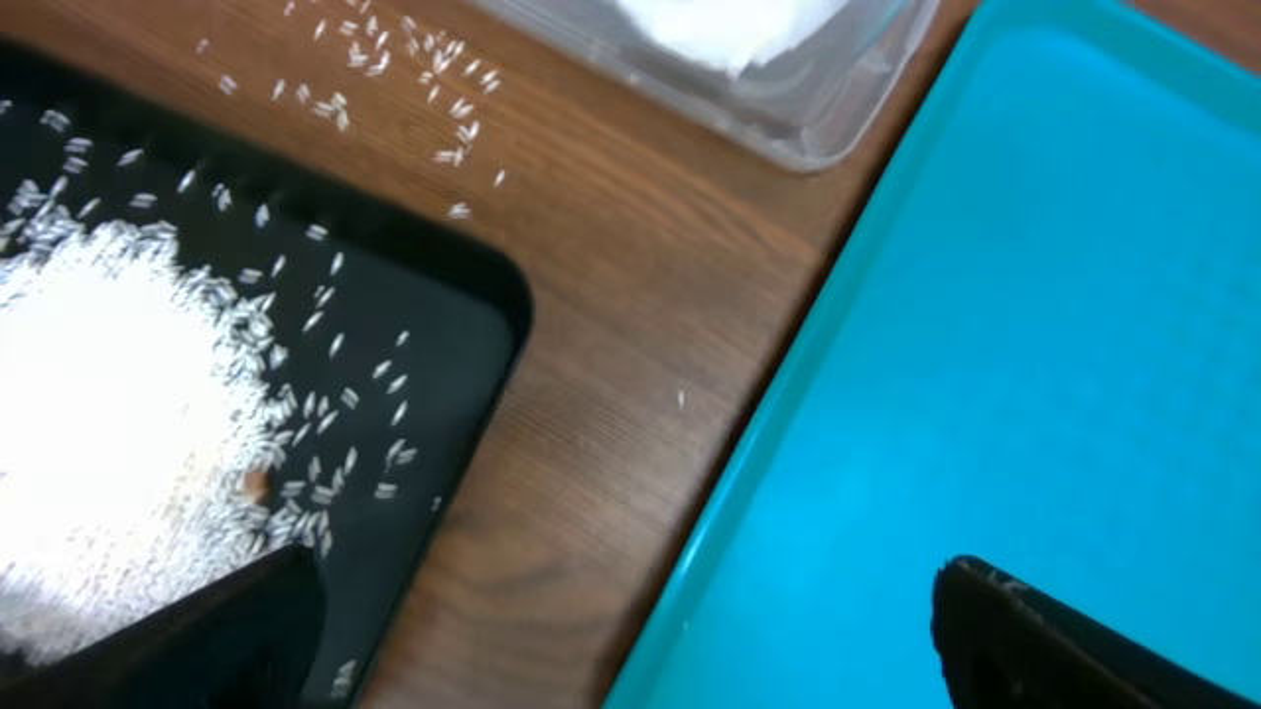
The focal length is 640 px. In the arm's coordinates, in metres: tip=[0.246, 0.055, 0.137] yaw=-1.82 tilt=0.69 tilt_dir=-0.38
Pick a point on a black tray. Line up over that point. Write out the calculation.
Black tray: pixel (426, 284)
Spot straight below the gripper: (588, 536)
Error right in the picture ~ -0.064 m
Error up in the picture ~ 0.094 m
Picture right, in the arm's axes = (cos(yaw), sin(yaw)) = (cos(-1.82), sin(-1.82)) = (-0.247, -0.969)
Picture up, in the arm's axes = (-sin(yaw), cos(yaw)) = (0.969, -0.247)
Move = error right * picture right + error up * picture up = -0.064 * (-0.247, -0.969) + 0.094 * (0.969, -0.247) = (0.107, 0.039) m
Goal = tip + move = (0.246, 0.055) + (0.107, 0.039) = (0.353, 0.094) m
Distance to move = sqrt(0.107**2 + 0.039**2) = 0.114 m
Lined up before the move (within 0.02 m)? 0.114 >= 0.02, so no
